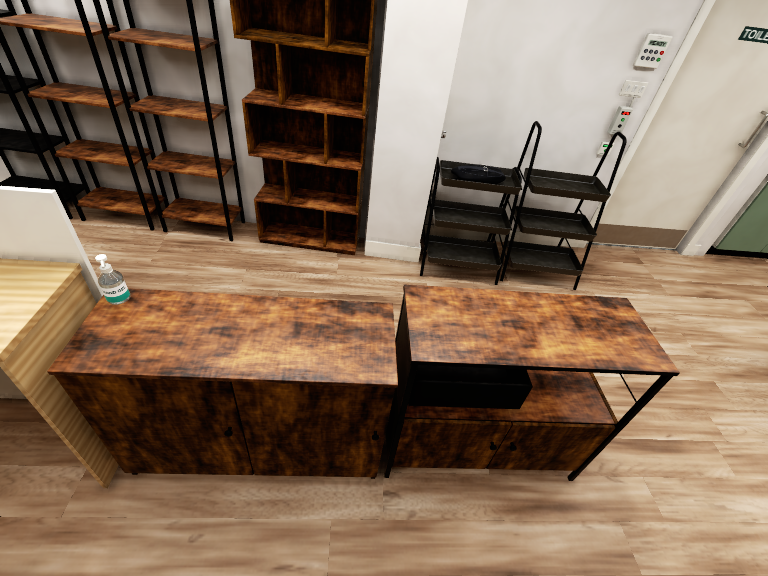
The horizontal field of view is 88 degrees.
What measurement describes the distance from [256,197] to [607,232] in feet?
9.102

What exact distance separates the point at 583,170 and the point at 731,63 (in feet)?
3.255

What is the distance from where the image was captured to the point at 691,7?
2.243m

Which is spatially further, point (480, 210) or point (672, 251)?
point (672, 251)

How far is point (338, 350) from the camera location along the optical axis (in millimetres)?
1305

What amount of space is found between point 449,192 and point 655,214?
5.610ft

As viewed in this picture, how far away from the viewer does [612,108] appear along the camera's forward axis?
2.595 metres

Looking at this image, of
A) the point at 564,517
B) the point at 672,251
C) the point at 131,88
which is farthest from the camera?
the point at 672,251

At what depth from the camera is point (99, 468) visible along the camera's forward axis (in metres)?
1.532

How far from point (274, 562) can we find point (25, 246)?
4.514ft

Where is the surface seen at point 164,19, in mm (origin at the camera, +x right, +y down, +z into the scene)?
(-1233, -1508, 2251)

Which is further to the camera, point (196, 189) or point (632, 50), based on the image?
point (196, 189)

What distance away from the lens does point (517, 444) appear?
5.204 ft

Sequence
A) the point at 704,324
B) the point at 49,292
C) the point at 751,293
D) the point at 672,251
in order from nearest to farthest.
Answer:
the point at 49,292 → the point at 704,324 → the point at 751,293 → the point at 672,251

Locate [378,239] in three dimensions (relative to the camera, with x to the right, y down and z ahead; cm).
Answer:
(-3.9, -34.4, 284.3)

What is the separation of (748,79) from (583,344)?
256.4 centimetres

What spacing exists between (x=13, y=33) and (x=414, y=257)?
2.780 m

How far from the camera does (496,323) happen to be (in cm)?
136.1

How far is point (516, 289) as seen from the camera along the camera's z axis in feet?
9.238

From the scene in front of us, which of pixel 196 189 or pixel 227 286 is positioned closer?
pixel 227 286

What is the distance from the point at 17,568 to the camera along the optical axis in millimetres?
1380

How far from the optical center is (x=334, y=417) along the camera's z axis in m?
1.350

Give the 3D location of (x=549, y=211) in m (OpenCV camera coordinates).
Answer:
(1.161, -0.537, 2.811)
